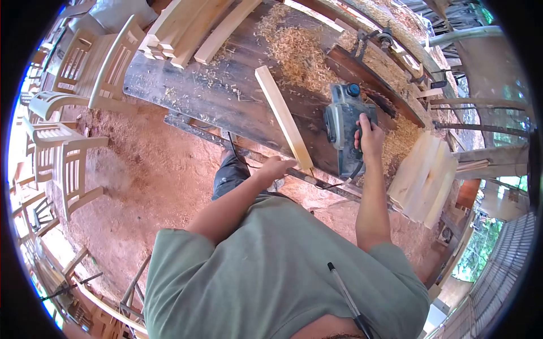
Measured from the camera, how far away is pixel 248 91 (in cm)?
54.2

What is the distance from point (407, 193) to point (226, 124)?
2.570ft

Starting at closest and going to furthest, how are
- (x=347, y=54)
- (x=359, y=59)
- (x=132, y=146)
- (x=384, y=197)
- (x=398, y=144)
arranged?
(x=384, y=197) → (x=347, y=54) → (x=359, y=59) → (x=398, y=144) → (x=132, y=146)

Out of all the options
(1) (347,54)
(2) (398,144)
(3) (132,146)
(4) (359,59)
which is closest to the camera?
(1) (347,54)

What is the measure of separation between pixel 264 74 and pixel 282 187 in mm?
991

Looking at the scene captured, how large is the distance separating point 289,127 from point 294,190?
910 millimetres

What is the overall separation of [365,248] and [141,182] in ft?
5.130

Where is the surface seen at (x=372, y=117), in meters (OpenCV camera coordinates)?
(0.318, -0.177, 0.488)

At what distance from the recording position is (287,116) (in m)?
0.529

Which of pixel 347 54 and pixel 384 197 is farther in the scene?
pixel 347 54

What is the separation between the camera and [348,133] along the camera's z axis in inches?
19.87

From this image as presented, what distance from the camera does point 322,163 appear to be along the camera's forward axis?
0.637m

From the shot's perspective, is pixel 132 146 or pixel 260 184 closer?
pixel 260 184

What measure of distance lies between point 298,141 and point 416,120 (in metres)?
0.619

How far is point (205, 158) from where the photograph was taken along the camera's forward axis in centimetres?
123.7

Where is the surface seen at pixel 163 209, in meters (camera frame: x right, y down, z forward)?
(-0.954, 0.326, 1.225)

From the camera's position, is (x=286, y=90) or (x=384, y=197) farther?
(x=286, y=90)

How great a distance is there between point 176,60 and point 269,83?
343 millimetres

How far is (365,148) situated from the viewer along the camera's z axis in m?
0.421

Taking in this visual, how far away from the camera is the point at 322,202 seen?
144.7cm

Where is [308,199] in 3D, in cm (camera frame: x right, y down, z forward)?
(26.8, 24.0, 141.8)

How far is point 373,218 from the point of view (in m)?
0.374

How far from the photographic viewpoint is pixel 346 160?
55.2 centimetres
